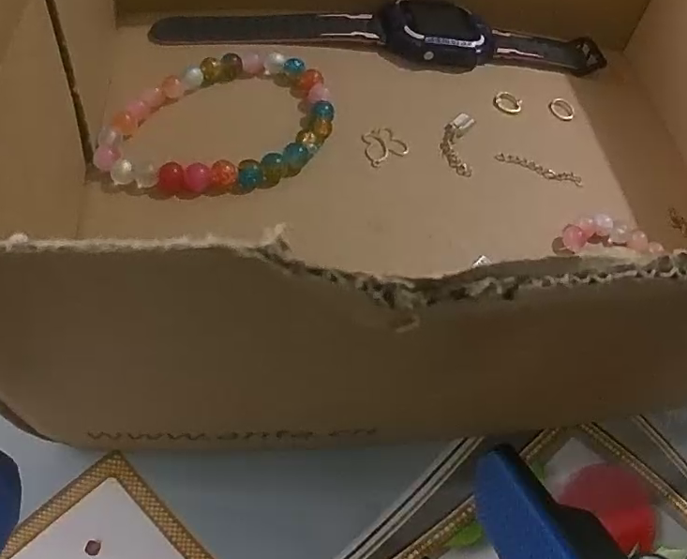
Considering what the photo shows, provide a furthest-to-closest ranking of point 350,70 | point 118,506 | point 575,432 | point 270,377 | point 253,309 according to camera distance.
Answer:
point 350,70, point 575,432, point 118,506, point 270,377, point 253,309

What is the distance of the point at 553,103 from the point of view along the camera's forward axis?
267 millimetres

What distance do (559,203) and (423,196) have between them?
0.064 meters

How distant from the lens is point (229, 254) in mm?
64

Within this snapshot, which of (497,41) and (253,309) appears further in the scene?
(497,41)

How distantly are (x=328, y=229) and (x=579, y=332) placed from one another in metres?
0.125

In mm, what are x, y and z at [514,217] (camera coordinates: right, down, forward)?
(69, -25, 226)

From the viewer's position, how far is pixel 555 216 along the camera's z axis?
9.09 inches

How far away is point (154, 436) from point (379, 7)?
23.3cm

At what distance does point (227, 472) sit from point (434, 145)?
15.4 centimetres

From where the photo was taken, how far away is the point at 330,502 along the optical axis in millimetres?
161

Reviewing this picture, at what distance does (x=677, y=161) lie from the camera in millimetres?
268

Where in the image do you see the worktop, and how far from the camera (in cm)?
(97,524), 14.5 cm

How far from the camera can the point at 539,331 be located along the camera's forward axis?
0.092 meters

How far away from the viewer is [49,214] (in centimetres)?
15.3

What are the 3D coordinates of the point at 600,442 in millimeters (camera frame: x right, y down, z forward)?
(93, 55, 184)

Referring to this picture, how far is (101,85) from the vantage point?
0.210m

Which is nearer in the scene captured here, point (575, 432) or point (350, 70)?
point (575, 432)
